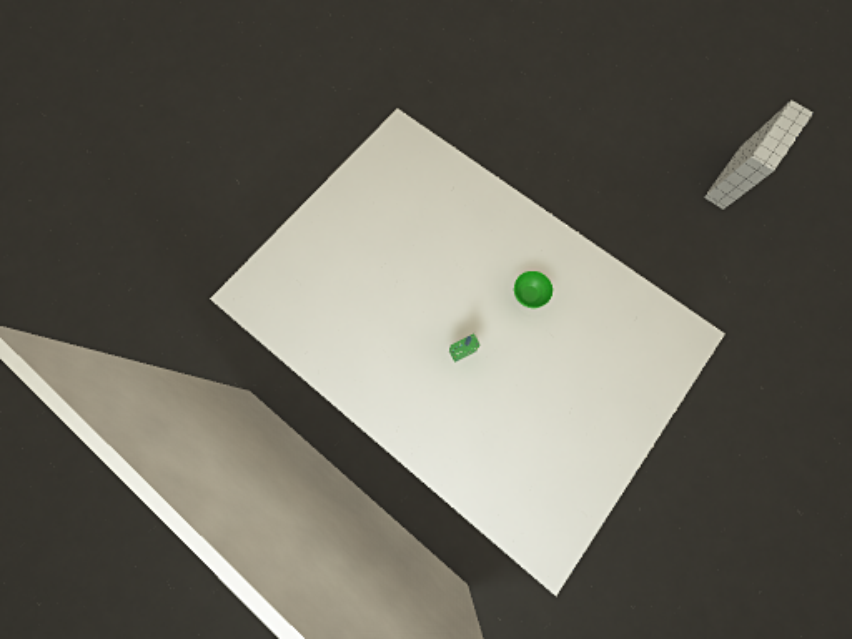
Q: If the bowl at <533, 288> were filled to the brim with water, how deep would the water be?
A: 4 cm
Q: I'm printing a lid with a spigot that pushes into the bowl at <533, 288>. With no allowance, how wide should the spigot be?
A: 9 cm
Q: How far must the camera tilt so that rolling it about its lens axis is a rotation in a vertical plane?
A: 75°
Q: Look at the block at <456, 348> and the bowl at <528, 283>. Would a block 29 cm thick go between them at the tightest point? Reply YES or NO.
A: NO
